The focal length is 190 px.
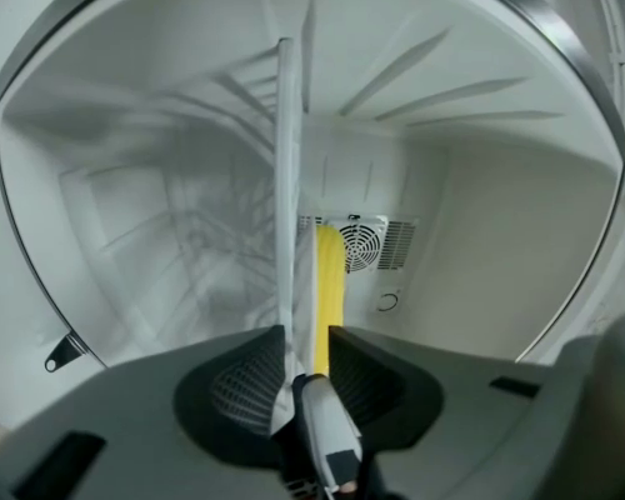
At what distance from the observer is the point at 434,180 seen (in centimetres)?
23.7

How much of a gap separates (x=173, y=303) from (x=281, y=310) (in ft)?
0.70

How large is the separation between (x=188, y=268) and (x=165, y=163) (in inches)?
6.20

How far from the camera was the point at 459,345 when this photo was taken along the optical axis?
213 millimetres

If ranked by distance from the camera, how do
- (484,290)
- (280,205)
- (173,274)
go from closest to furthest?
1. (280,205)
2. (484,290)
3. (173,274)

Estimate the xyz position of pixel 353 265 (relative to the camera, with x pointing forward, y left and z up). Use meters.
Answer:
(0.304, -0.066, -0.026)

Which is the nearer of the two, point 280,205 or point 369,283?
point 280,205

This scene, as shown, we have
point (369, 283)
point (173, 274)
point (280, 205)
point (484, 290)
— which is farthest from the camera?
point (369, 283)

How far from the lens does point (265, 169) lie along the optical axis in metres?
0.23

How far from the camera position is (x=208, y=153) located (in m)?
0.21

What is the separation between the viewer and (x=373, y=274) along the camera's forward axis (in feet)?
1.05

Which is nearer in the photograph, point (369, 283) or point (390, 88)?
point (390, 88)

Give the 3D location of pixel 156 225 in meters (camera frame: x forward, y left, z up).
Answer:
(0.188, 0.187, 0.026)

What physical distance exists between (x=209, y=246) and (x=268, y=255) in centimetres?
9.7

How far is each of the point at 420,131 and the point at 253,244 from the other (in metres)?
0.28

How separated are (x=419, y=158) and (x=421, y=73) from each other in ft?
0.64

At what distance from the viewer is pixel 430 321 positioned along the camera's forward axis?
0.919 feet

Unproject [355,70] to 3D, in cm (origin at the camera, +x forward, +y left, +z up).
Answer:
(6.9, -2.2, 8.8)

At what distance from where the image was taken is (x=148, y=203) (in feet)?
0.55

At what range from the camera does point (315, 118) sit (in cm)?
18.9

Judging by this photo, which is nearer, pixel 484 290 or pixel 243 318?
pixel 484 290

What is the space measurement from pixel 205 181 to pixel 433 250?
36.4 centimetres

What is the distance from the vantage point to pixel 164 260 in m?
0.21
